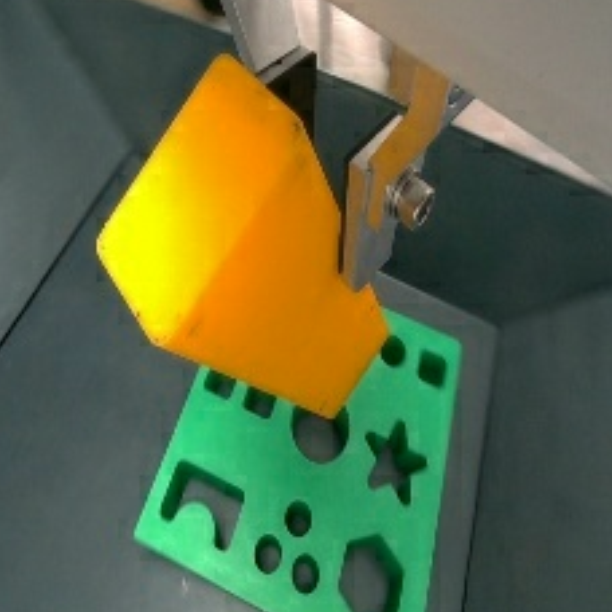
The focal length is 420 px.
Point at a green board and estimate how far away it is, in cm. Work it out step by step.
Location: (326, 530)
Edges: (168, 452), (442, 490)
Span in pixels = √((442 - 168)² + (490 - 452)²) = 277 px
Actual span ≈ 23.6 cm
Depth = focal length × actual span / span in pixels = 420 × 23.6 / 277 = 35.8 cm
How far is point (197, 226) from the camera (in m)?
0.105
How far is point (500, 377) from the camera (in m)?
0.447
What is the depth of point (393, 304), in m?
0.485
